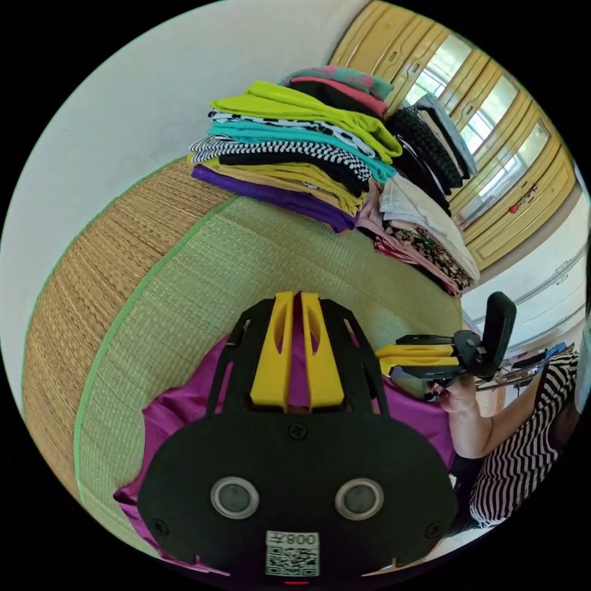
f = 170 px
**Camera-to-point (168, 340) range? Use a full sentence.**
From the viewpoint of this photo, point (168, 340) is 19.1 centimeters away.

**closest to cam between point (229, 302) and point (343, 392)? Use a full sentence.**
Between point (229, 302) and point (343, 392), the one that comes first in depth is point (343, 392).

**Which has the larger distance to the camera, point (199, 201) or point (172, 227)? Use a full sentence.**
Comparing point (172, 227) and point (199, 201), the more distant object is point (199, 201).

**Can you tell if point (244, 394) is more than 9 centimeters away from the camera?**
no

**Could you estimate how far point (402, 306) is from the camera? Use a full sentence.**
The camera is separated from point (402, 306) by 34.7 centimeters.

